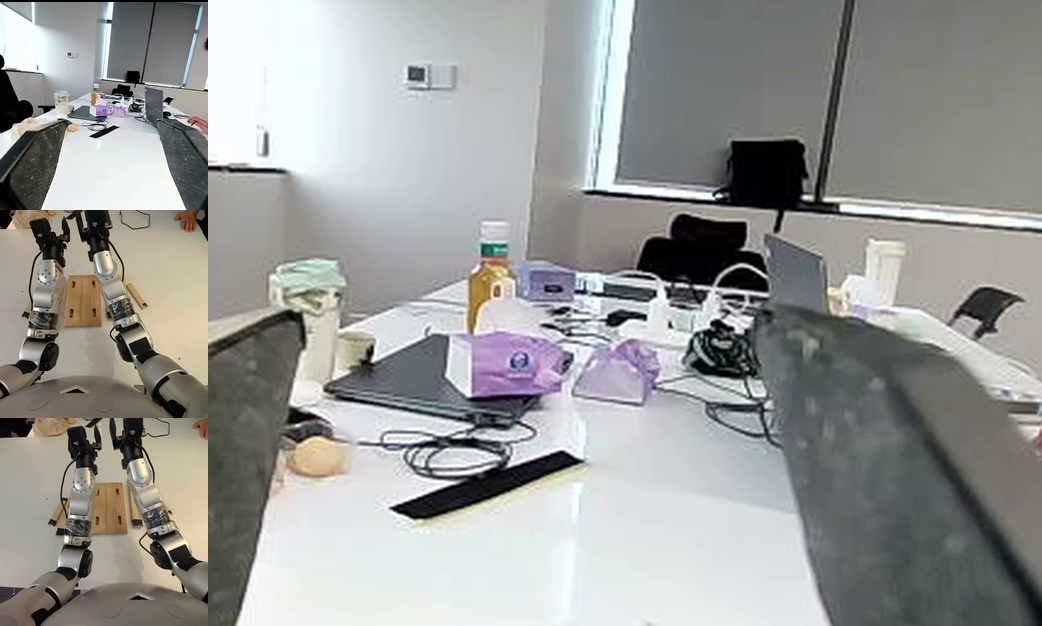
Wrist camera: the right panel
What distance separates the black strip at pixel x=485, y=486 from the camera?
1) 66cm 2) 32cm 3) 139cm 4) 290cm

1)

From where this photo was taken, how far away is the spot at pixel x=702, y=313?
1) 77cm 2) 125cm 3) 48cm

2)

depth check: the spot at pixel x=763, y=506 beyond the closed laptop at pixel x=421, y=376?
1) No 2) Yes

1)

quick q: the spot at pixel x=392, y=450 under 200cm from the cam?
1) No 2) Yes

2)

quick check: the spot at pixel x=941, y=557 or the spot at pixel x=841, y=325 closer to cam?
1) the spot at pixel x=941, y=557 2) the spot at pixel x=841, y=325

1)

